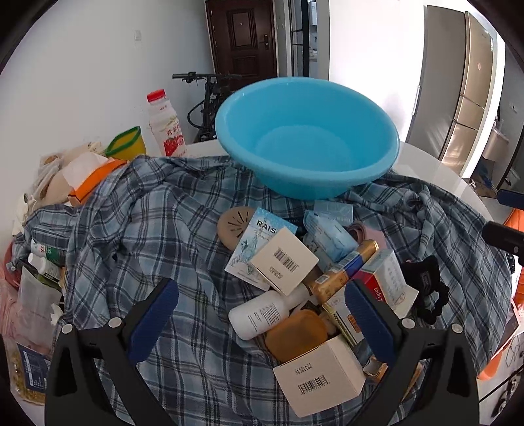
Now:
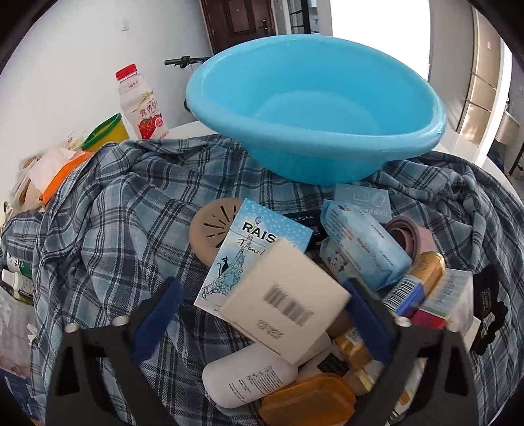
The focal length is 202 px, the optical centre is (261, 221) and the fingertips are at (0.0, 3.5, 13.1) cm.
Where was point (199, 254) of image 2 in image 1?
[225, 241]
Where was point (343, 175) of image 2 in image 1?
[321, 194]
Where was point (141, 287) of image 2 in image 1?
[180, 264]
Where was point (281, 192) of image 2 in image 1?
[277, 204]
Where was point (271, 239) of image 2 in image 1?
[273, 231]
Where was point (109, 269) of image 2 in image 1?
[153, 251]
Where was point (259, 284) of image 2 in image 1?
[270, 248]
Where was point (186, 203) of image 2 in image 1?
[211, 208]
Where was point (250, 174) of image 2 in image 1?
[255, 190]
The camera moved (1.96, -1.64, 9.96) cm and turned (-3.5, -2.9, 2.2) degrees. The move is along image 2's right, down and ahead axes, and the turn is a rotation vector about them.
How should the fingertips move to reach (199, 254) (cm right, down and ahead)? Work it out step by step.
In image 1: (225, 241)
Lens distortion: small
Without the rotation = (225, 241) rotated by (3.5, 2.9, -2.2) degrees = (236, 230)
Disparity in x = 236 - 199 = 37 px
Pixels from centre = 236 - 261 = -25 px
Depth = (focal length * move right - pixels from centre * move ahead) / disparity = (202 * 1.96 - (-25) * 9.96) / 37 = (395.92 - (-249)) / 37 = 644.92 / 37 = 17.4 cm
Right of the camera: about -5.6 cm
Down from the camera: about 3.0 cm
Offset = (right, down, depth) - fingertips = (-5.6, 3.0, 17.4) - (0.0, 3.5, 13.1) = (-5.6, -0.5, 4.3) cm
If I closed now, would that point be between the fingertips? no
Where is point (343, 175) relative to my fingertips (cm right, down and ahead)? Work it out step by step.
In image 1: (321, 194)
Lens distortion: too large to triangulate
Depth by eye: about 19.0 cm
Right of the camera: about 8.3 cm
Down from the camera: about -4.7 cm
Offset = (right, down, depth) - fingertips = (8.3, -4.7, 19.0) - (0.0, 3.5, 13.1) = (8.3, -8.2, 5.9) cm
If I closed now, would that point be between the fingertips? no
